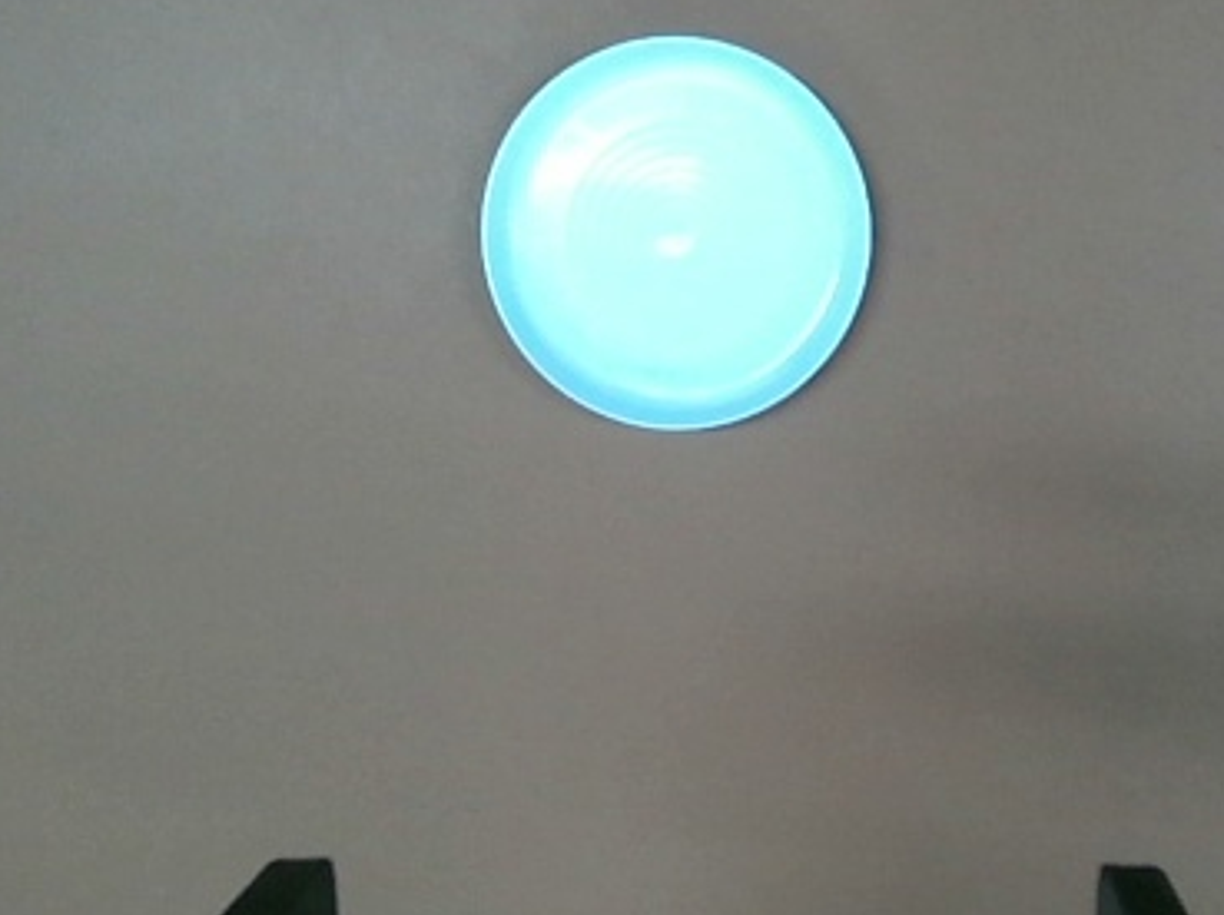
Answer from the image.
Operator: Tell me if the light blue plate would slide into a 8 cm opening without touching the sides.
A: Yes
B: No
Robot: B
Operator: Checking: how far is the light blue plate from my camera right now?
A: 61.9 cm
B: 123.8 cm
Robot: A
